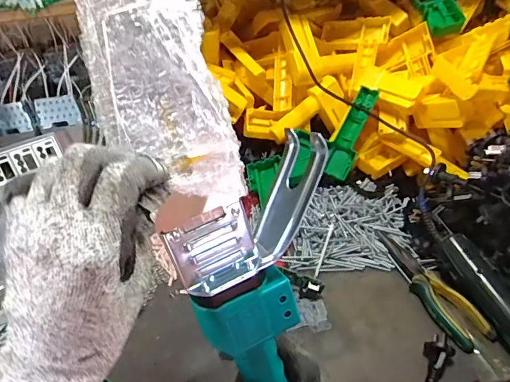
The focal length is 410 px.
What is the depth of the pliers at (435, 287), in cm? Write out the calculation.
Opposite edges: (384, 232), (484, 338)
Physical size across the line of sight ≈ 20.1 cm
Size in pixels = √((484 - 384)² + (338 - 232)²) = 146 px
Distance = focal length × physical size / size in pixels = 410 × 20.1 / 146 = 56.4 cm
